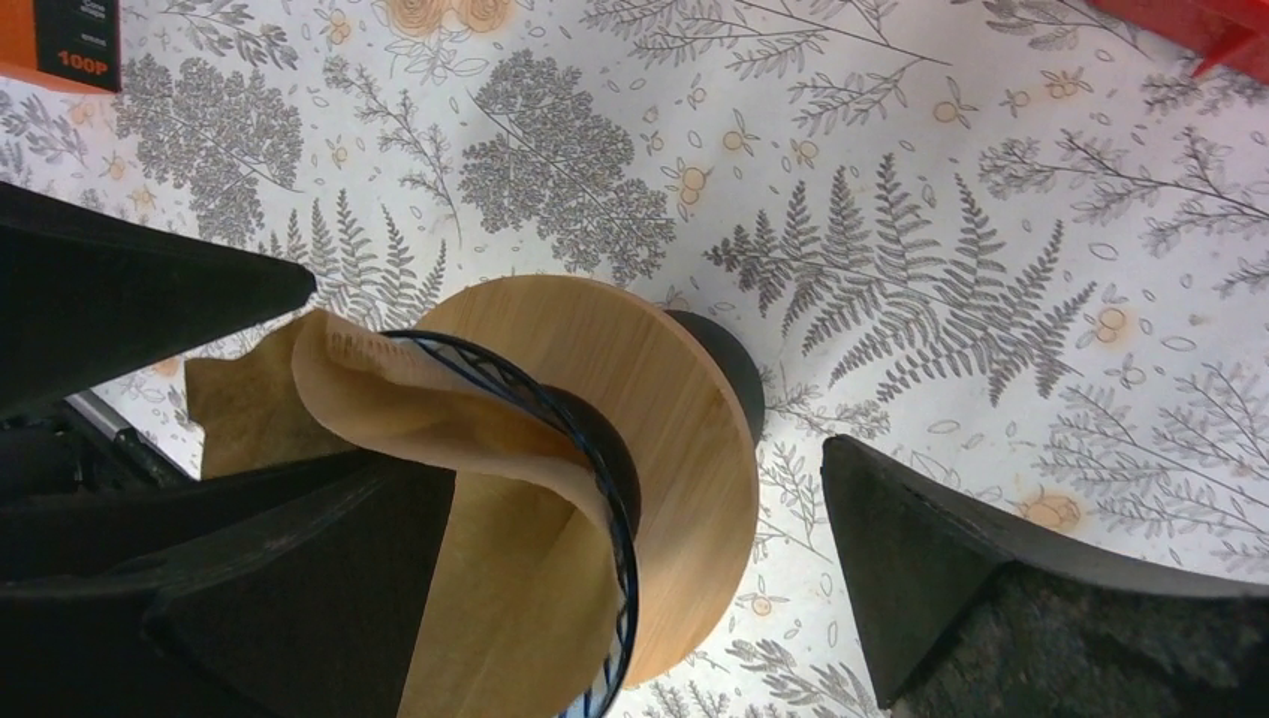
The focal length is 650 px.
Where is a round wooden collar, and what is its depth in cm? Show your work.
Location: (600, 347)
Edge pixels: (528, 276), (723, 610)
Size in the image = √((723 − 528)² + (610 − 276)²) = 387 px
Real size ≈ 10.5 cm
Depth = focal length × real size / size in the image = 650 × 10.5 / 387 = 17.6 cm
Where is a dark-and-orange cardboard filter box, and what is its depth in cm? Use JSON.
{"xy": [59, 33], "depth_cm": 37.0}
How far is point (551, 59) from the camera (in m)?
0.314
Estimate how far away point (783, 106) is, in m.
0.284
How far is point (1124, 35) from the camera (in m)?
0.242
